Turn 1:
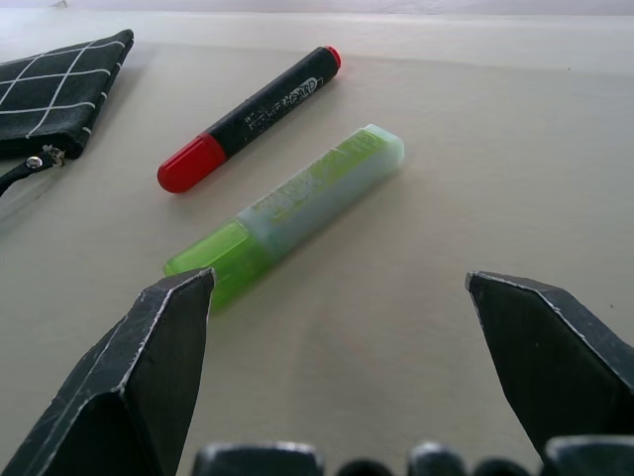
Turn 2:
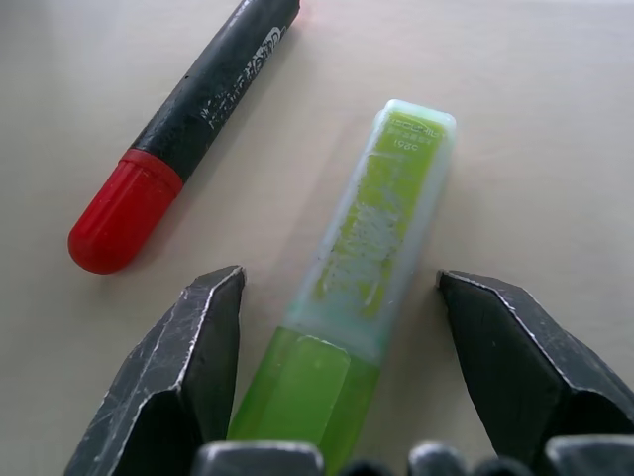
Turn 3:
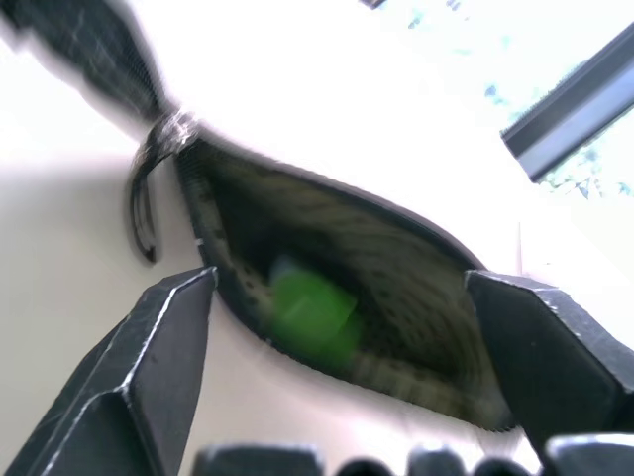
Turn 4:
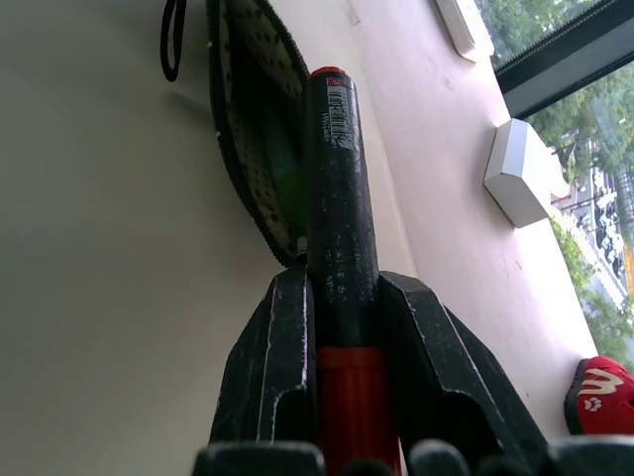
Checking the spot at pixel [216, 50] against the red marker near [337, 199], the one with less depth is the red marker near [337, 199].
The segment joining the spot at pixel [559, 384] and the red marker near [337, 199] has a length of 43.6cm.
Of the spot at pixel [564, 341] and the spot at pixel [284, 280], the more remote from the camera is the spot at pixel [564, 341].
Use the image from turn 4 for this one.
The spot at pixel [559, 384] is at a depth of 41.1cm.
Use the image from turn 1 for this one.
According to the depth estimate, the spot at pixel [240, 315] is 14.2cm from the camera.
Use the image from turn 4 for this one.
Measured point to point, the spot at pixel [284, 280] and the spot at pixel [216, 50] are 14.1cm apart.
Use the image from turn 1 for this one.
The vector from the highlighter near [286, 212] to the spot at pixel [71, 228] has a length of 11.4cm.
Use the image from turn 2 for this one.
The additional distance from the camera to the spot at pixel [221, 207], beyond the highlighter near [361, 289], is 2.5cm.
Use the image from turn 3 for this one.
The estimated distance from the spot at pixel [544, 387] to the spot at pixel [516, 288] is 1.9cm.
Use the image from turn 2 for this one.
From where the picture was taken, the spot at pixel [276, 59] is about 13.9cm away.
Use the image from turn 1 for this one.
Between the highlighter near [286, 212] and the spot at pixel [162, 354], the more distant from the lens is the highlighter near [286, 212].
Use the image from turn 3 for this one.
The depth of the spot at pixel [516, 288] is 8.0cm.
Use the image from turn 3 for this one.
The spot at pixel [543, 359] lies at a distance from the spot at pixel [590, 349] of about 1.1cm.
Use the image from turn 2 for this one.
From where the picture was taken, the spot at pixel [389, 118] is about 11.1cm away.
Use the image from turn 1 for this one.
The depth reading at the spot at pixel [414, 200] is 15.7cm.
